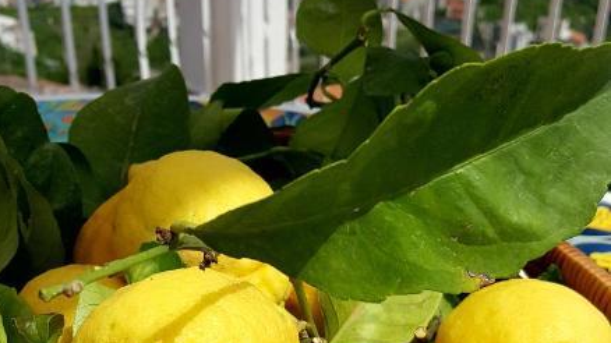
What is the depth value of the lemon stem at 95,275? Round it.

54 centimeters

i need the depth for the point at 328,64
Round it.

69 centimeters

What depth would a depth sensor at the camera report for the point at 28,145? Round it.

67 centimeters

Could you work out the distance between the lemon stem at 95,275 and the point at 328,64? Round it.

21 centimeters

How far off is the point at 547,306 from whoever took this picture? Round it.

57 centimeters

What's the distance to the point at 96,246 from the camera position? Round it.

63 centimeters

